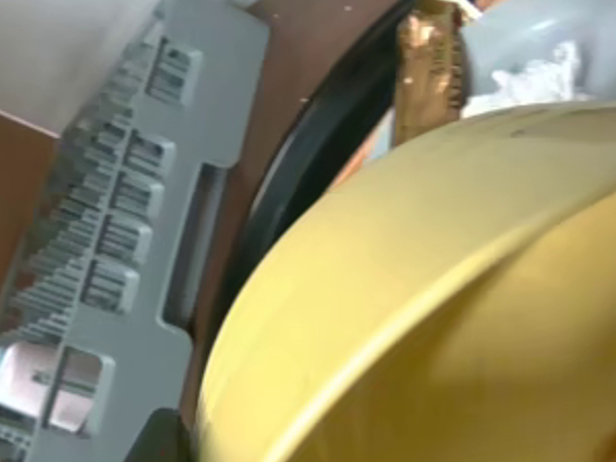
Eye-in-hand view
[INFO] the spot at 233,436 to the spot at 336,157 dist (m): 0.38
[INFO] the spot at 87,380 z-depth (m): 0.50
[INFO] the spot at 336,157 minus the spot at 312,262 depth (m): 0.36
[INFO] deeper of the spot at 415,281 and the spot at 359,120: spot at 359,120
